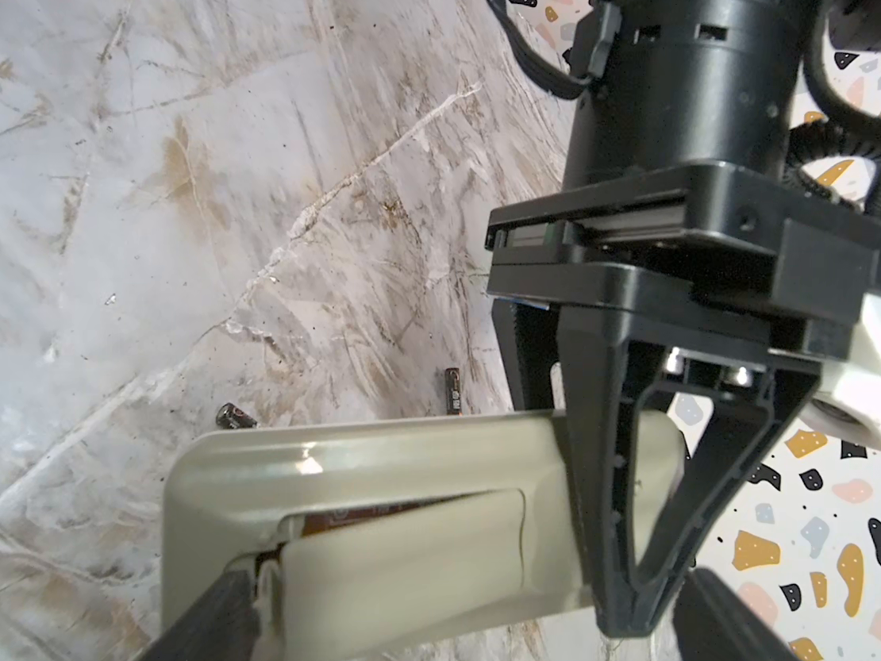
With a forward move of 10 millimetres, do the fingertips end up short of where they'd be level with the remote control? Return a boolean.
true

From the camera's view, does the battery cover at column 404, row 565 sit left or right of the gripper?
left

Would the fingers be to the left of the remote control in this picture? Return a boolean.
false

relative to the battery cover at column 404, row 565, is the remote control down or up in the photo
up

